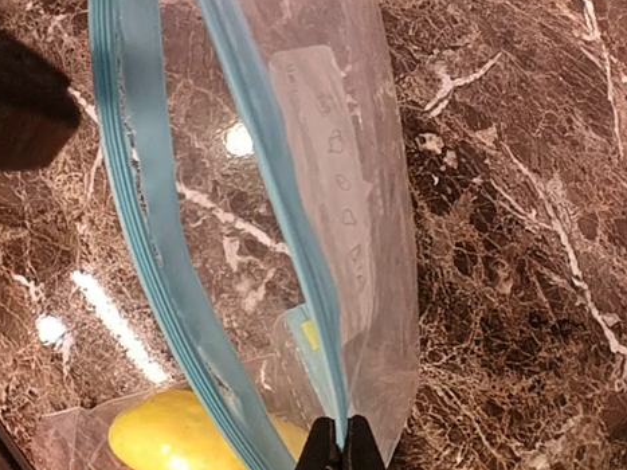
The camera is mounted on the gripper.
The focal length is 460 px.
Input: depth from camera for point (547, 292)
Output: 24.2 centimetres from the camera.
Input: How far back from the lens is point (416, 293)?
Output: Somewhere near 24.6 centimetres.
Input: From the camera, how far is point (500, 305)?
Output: That's 24.3 centimetres.
